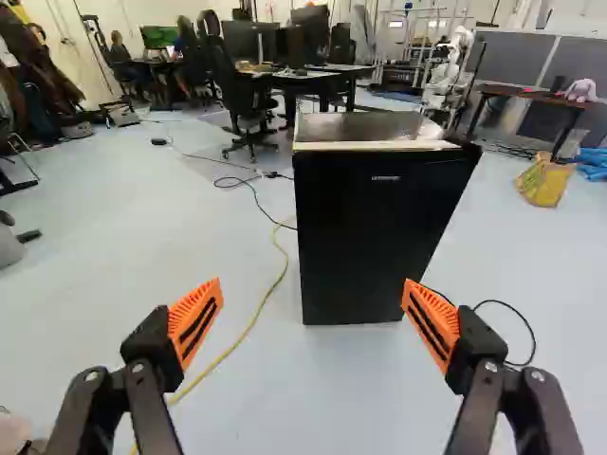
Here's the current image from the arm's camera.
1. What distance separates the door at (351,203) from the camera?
24.1 in
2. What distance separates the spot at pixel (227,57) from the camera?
69.7 in
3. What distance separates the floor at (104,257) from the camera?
53.3 in
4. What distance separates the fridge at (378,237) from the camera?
27.5 in
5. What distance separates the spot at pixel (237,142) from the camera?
103.3 in
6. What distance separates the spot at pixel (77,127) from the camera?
124.7 in
